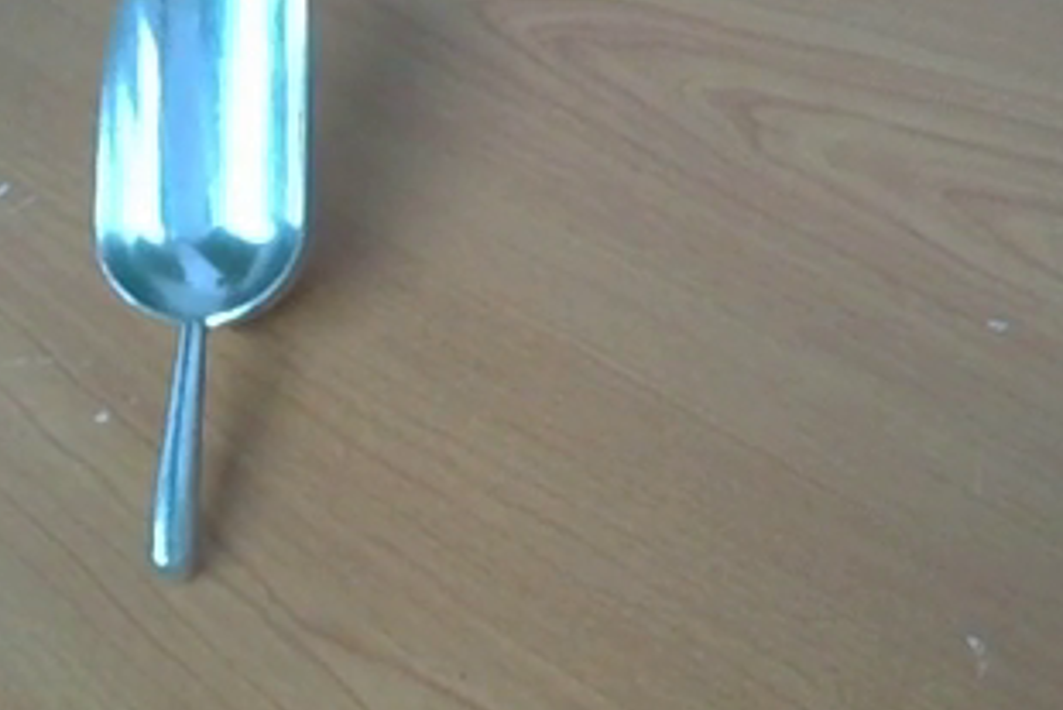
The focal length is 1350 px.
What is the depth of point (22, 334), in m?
0.392
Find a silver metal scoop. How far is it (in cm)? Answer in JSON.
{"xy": [204, 94], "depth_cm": 36.7}
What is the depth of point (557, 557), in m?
0.318
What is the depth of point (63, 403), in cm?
37.5
